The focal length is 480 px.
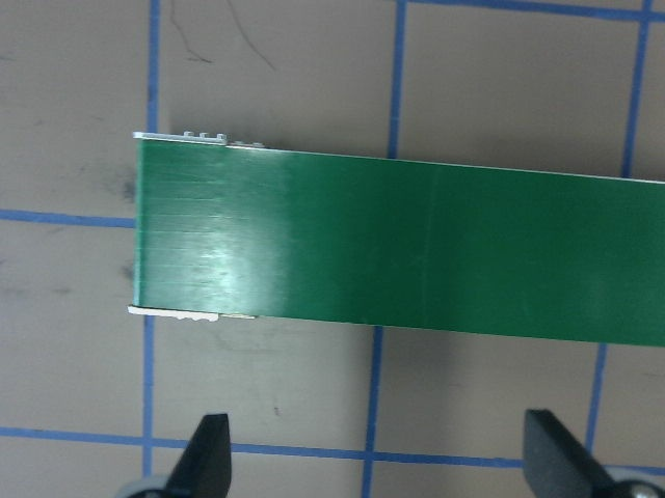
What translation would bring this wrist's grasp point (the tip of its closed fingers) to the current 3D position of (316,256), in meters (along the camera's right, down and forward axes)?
(-0.030, -0.051, 0.268)

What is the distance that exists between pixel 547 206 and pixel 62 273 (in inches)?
18.84

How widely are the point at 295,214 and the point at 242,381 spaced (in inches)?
7.98

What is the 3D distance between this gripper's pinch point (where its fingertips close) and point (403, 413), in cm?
38.2

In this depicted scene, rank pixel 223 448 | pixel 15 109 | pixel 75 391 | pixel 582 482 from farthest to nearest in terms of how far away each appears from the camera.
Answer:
pixel 75 391 → pixel 15 109 → pixel 223 448 → pixel 582 482

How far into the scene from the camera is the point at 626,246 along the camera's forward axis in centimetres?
43.1

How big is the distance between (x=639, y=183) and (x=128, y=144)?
1.583 ft

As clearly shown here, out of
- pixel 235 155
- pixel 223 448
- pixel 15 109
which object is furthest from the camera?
pixel 15 109

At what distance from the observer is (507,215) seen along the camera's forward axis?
0.427m

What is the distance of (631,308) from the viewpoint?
0.437 m

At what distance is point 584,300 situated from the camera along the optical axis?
43.6 cm

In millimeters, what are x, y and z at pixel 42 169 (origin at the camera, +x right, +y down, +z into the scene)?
(-297, -79, 483)

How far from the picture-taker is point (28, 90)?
1.556ft

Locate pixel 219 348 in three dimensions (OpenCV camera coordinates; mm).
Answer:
(-124, 106, 507)

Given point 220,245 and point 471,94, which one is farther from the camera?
point 471,94

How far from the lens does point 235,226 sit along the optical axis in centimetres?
42.5

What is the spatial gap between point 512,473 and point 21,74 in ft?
2.165

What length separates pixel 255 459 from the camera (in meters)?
0.521

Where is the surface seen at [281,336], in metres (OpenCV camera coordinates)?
(-0.059, 0.093, 0.506)

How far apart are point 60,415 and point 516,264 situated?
493 mm

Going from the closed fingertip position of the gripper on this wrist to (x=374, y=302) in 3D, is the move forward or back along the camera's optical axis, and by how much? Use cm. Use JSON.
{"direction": "forward", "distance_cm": 27.4}

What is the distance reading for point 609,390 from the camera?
51.8cm

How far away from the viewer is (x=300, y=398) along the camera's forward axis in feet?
1.688

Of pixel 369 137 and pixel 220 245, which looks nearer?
pixel 220 245

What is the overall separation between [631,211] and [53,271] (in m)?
0.562

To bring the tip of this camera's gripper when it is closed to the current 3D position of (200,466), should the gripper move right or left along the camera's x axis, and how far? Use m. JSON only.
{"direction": "left", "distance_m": 0.045}

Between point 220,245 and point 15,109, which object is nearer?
point 220,245
